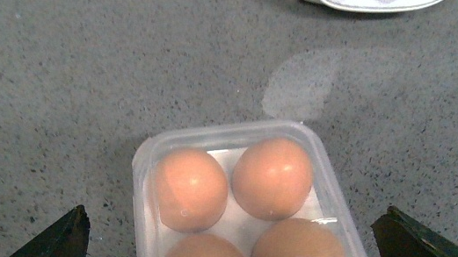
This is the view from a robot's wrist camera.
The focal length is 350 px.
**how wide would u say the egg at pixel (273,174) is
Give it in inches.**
About 1.6in.

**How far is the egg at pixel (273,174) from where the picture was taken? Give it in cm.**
The camera is 17.4cm from the egg at pixel (273,174).

